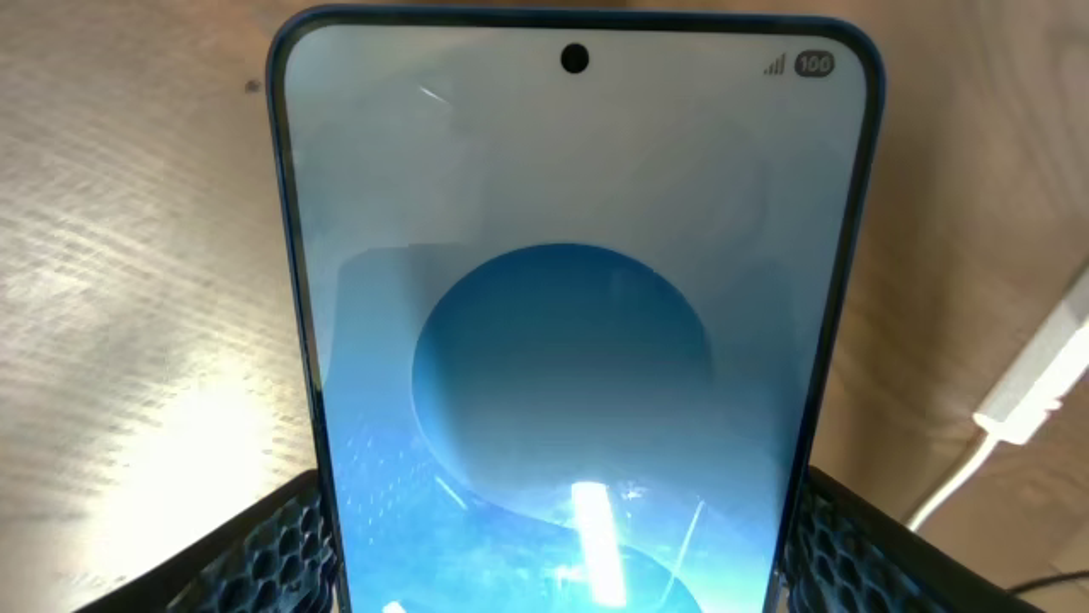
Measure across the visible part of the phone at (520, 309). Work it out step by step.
Physical size ≈ 7.7 cm
Opposite edges: (298, 309), (839, 309)
Size in the image = 839 − 298 = 541 px
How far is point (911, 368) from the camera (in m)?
0.41
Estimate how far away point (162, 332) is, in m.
0.20
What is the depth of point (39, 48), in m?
0.15
